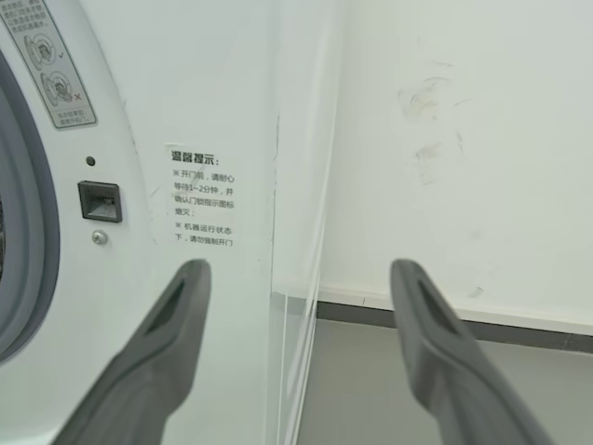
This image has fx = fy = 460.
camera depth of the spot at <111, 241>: 26.3 centimetres
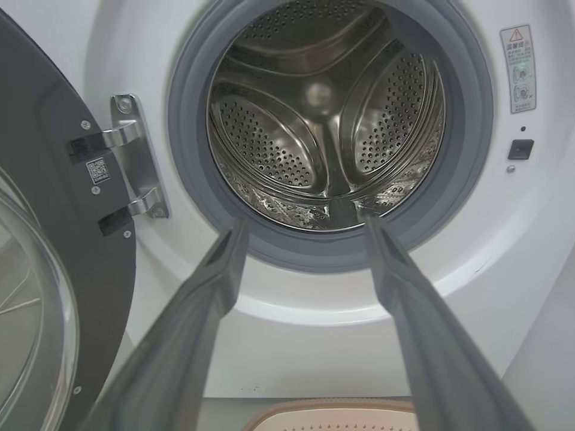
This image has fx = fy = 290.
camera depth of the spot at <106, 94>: 30.1 centimetres
